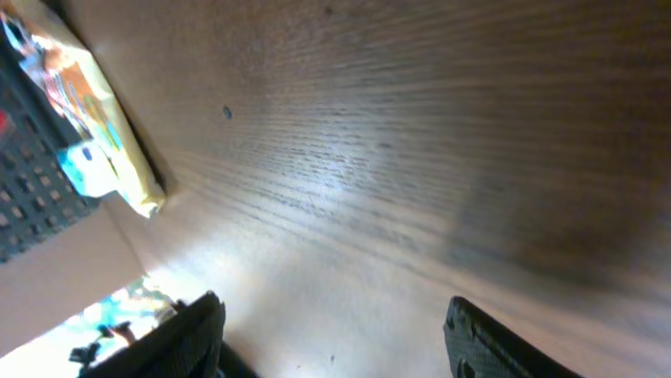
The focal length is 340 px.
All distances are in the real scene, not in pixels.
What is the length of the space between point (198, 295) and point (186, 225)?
19.5 cm

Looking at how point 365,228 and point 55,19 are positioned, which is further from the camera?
point 55,19

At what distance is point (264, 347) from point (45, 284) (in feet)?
2.664

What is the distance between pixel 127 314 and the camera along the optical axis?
2.485m

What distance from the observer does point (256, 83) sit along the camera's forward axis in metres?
0.135

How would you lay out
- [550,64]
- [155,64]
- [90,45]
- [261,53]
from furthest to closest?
[90,45]
[155,64]
[261,53]
[550,64]

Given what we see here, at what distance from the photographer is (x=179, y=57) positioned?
0.172 m

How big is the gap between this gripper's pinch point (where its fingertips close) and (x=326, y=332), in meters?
0.125

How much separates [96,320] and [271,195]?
9.426 ft

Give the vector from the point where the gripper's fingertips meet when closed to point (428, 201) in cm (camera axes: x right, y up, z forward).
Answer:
(2.9, 3.1, 0.7)

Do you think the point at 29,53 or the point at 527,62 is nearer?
the point at 527,62

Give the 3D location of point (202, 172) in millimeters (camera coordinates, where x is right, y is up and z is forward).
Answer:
(-87, 10, 229)

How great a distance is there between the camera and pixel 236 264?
0.904 feet

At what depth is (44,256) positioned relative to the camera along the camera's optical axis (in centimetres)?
82.6

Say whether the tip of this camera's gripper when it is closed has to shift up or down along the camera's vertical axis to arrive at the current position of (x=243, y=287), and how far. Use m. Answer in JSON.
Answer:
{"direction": "down", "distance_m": 0.051}

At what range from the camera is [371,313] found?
0.157 m

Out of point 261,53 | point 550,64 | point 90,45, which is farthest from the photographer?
point 90,45

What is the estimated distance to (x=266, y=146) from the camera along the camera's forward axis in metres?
0.152

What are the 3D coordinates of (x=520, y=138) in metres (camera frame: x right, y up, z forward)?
(0.041, 0.011, 0.074)

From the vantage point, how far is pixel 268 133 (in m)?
0.146

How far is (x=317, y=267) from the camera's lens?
175 millimetres

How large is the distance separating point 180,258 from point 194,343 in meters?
0.411

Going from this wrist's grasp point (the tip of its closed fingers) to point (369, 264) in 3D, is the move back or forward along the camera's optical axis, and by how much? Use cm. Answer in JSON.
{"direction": "forward", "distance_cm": 4.5}

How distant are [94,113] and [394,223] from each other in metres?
0.285

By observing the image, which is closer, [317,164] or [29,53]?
[317,164]

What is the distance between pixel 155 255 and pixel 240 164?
525 millimetres

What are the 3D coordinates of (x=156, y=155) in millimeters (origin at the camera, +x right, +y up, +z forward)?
(-150, 28, 290)
